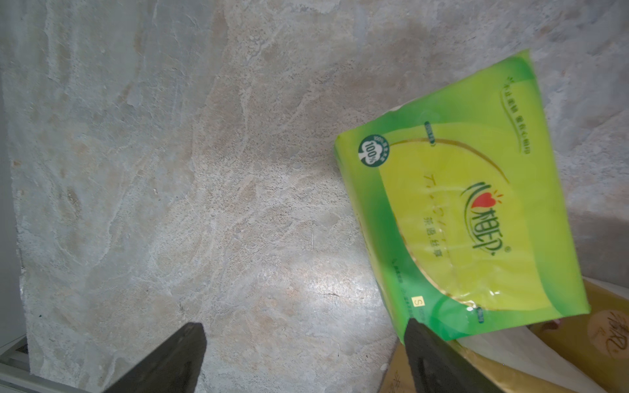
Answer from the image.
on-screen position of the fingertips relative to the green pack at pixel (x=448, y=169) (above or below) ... Below
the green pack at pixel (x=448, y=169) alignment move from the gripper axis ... Right by 71 millimetres, up by 53 millimetres
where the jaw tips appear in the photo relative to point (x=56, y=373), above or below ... Above
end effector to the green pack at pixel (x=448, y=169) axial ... 43 millimetres
